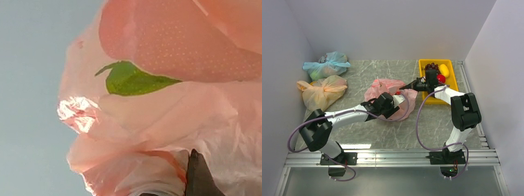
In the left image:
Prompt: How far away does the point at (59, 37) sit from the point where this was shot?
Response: 78.1 centimetres.

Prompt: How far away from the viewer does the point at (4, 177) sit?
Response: 90.8 centimetres.

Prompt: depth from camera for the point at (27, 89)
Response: 82.5 centimetres.

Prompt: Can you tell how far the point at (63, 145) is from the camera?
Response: 87.1 centimetres.

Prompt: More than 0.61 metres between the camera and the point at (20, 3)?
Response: Yep.

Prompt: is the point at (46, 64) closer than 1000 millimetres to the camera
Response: Yep.

